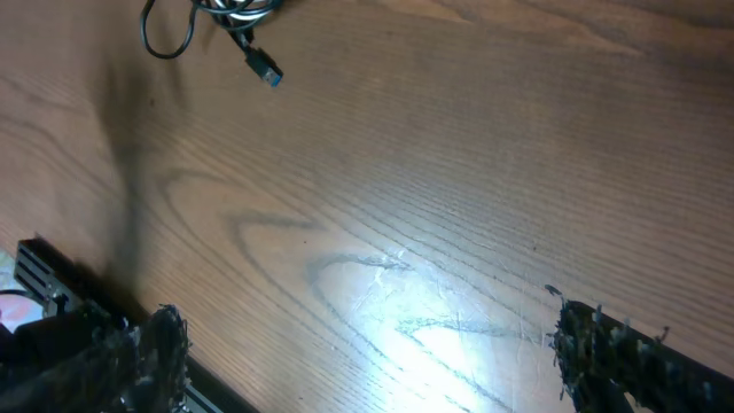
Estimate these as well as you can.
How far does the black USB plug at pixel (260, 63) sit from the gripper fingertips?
298 millimeters.
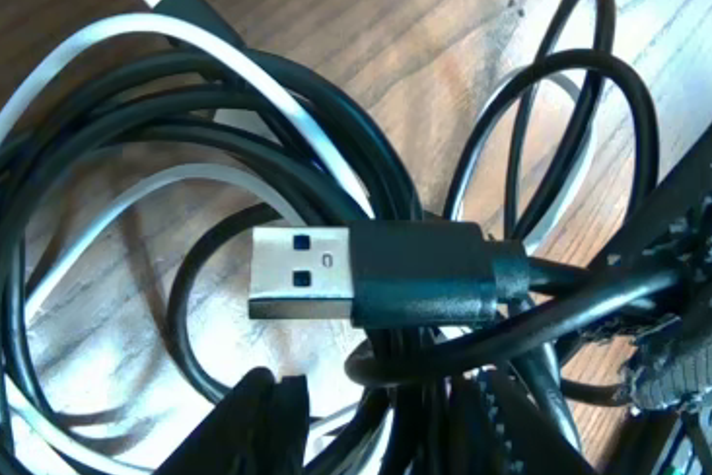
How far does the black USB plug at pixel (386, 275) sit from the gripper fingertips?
22 millimeters.
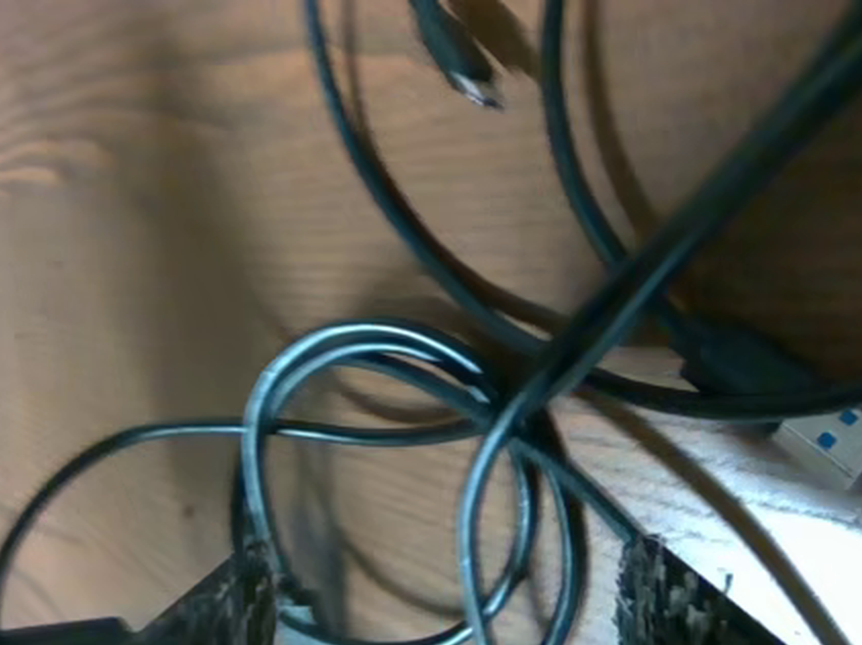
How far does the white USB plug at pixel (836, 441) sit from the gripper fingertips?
69 millimeters.
